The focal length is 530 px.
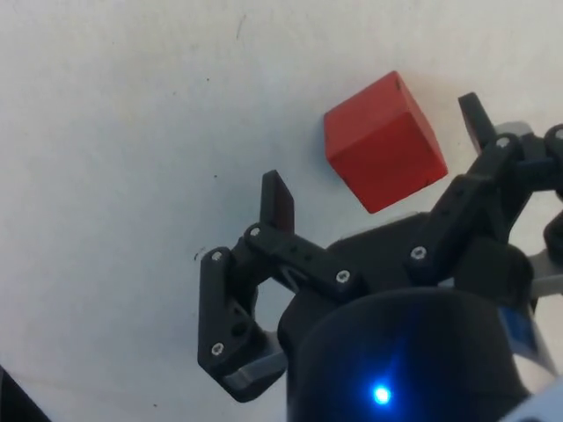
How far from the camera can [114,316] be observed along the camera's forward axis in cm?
44.8

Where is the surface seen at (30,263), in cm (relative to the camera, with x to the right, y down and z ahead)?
(-19.3, 3.3, 41.1)

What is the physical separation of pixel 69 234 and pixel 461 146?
0.909ft

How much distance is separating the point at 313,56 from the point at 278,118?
1.71 inches

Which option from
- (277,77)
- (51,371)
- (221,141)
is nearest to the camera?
(277,77)

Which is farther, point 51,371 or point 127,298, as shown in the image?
point 51,371

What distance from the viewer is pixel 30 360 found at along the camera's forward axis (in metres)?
0.492

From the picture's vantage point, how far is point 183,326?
17.84 inches

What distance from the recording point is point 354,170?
0.286m

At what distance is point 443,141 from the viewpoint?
333 mm

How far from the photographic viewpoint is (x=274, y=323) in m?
0.445

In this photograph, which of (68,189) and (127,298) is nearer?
(68,189)

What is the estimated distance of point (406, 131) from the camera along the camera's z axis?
0.884 ft

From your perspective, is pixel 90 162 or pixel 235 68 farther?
pixel 90 162

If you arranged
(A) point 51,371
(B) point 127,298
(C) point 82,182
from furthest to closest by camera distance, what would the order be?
(A) point 51,371 → (B) point 127,298 → (C) point 82,182

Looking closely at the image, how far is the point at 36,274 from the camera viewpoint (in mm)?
419

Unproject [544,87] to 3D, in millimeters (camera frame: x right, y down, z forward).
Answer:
(149, -76, 308)

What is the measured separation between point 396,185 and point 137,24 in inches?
6.51

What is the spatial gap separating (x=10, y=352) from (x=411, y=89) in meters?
0.412

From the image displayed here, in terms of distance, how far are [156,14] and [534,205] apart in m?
0.266

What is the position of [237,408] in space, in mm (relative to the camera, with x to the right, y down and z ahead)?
(-45, 185, 530)

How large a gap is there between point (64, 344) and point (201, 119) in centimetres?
26.6

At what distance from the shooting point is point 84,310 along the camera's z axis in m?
0.444
